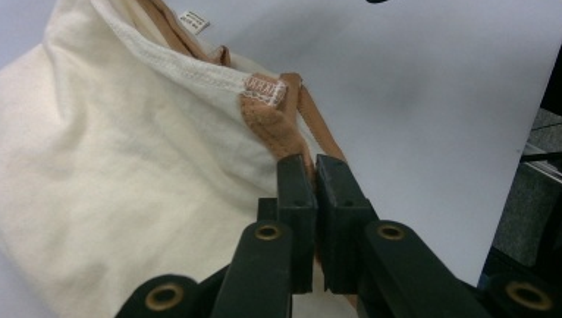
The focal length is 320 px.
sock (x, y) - No sock visible
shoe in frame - False
